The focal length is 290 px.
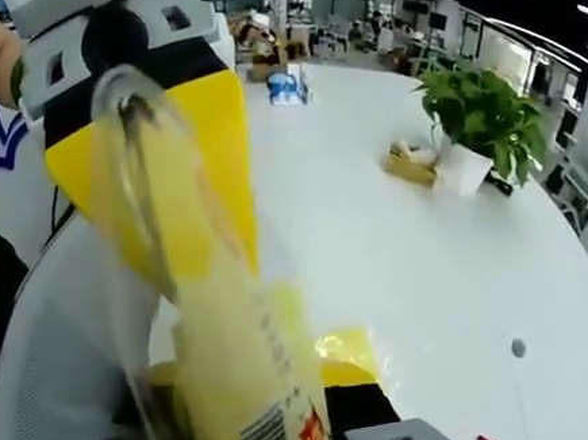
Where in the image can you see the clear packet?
(226, 386)

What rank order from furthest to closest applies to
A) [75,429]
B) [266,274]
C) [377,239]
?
[377,239] → [266,274] → [75,429]

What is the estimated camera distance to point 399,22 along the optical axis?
15.050 feet

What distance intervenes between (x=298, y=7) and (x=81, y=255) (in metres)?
6.25

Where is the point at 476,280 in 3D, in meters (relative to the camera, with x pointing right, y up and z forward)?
(0.354, -0.107, 0.458)

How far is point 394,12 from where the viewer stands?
4.50 meters

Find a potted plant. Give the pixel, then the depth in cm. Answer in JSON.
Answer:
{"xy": [480, 116], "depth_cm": 47.3}

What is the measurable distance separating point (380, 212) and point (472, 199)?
12.13 inches

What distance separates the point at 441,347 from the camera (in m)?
0.36

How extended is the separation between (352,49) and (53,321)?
6682mm

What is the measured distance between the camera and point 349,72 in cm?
149.9

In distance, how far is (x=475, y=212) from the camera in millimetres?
608

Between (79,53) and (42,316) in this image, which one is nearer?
(79,53)

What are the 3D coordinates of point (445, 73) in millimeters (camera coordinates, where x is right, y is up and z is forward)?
(372, 348, 547)

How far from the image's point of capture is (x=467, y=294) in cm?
43.3

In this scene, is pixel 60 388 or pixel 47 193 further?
pixel 47 193

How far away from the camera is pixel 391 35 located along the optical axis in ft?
15.67

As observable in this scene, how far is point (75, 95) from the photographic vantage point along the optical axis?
0.06 m

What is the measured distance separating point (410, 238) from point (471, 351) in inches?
9.69
